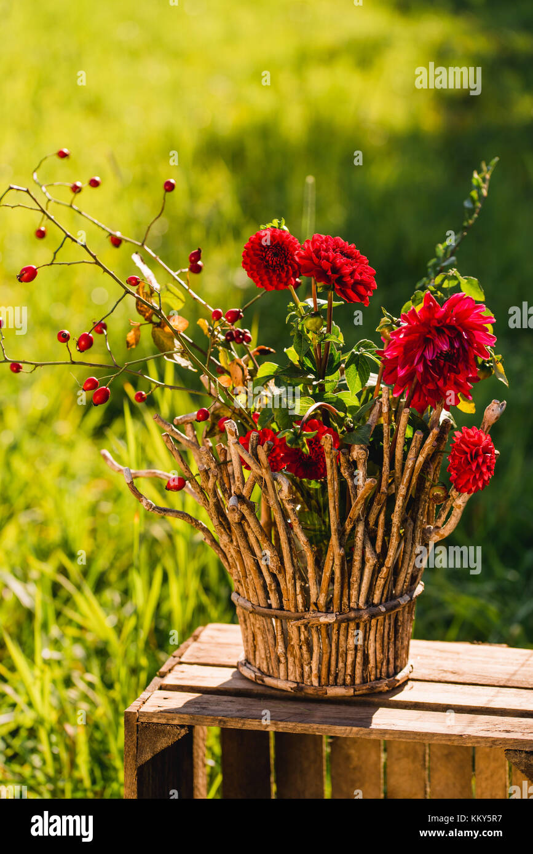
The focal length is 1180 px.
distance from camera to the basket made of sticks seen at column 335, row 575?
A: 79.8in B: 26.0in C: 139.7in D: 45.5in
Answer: D: 45.5in
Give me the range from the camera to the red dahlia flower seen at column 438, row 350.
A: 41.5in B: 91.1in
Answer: A: 41.5in
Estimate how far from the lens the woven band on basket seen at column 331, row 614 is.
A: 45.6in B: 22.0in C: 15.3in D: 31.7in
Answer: A: 45.6in
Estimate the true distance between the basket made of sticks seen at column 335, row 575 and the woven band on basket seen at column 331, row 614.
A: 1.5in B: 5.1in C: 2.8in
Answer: A: 1.5in
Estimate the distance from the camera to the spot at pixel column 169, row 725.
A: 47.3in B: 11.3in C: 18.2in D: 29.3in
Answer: A: 47.3in
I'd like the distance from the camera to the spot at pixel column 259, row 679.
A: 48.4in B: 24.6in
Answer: A: 48.4in
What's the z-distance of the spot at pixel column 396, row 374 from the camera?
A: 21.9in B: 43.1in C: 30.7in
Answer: B: 43.1in
